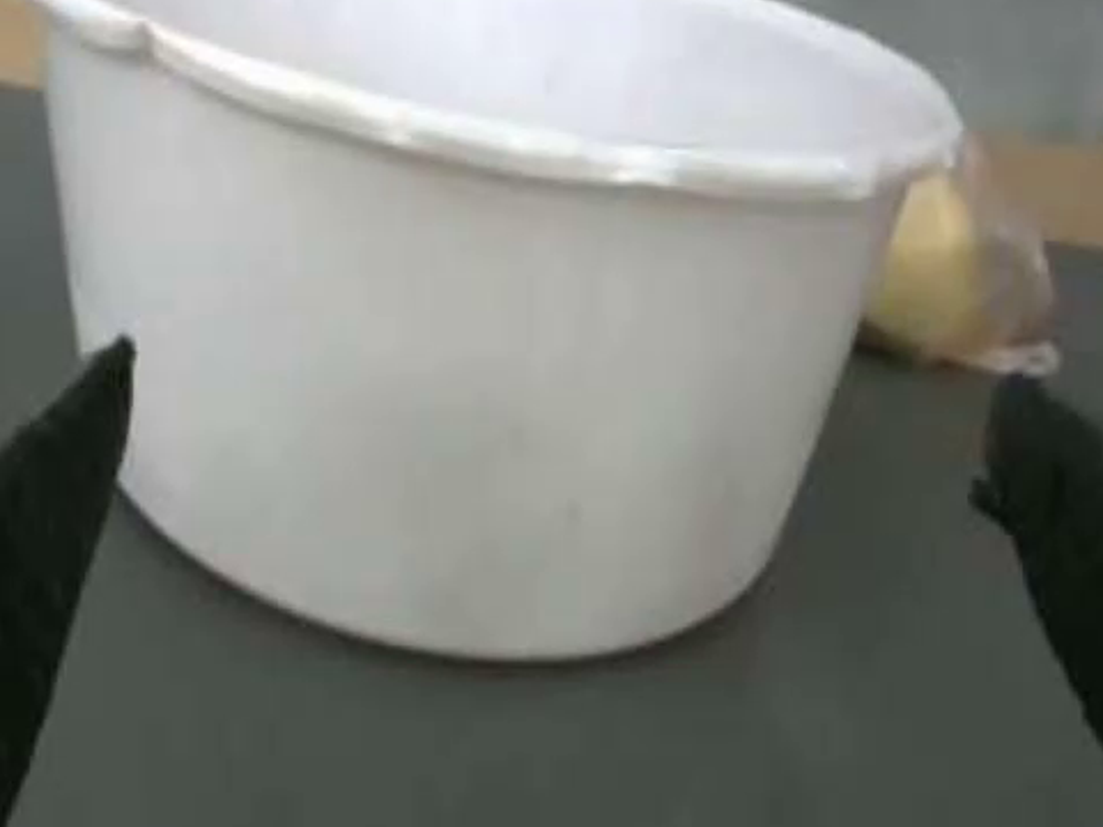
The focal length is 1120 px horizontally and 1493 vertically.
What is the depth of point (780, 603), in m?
0.27
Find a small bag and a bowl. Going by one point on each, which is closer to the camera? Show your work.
Small bag: at (954, 263), depth ~ 38.8 cm
Bowl: at (472, 267), depth ~ 18.9 cm
Comparison: 18.9 < 38.8
Closer: bowl
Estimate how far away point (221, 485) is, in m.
0.23
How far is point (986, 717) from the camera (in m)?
0.24
